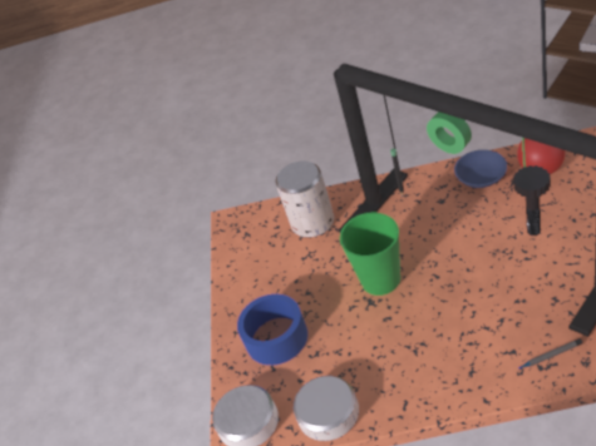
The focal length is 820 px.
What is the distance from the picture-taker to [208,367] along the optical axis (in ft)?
7.874

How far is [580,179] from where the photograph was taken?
1.296 meters

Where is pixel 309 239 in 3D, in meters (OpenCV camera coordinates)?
(0.019, 0.028, 1.349)

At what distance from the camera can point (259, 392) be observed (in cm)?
112.2

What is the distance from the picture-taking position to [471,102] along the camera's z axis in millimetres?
1047

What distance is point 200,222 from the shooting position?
2.840 metres

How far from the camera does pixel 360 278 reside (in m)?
1.213

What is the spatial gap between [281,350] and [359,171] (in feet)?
1.049

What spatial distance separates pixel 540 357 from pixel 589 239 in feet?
0.764

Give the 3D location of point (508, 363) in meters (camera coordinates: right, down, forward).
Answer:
(0.288, 0.193, 1.095)

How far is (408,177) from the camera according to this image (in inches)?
54.93

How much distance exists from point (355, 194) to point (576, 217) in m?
0.370

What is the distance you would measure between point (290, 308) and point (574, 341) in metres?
0.409

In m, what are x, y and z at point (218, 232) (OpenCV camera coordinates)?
(-0.134, 0.016, 1.412)

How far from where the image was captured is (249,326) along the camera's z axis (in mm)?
1220

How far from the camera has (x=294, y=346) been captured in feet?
3.868
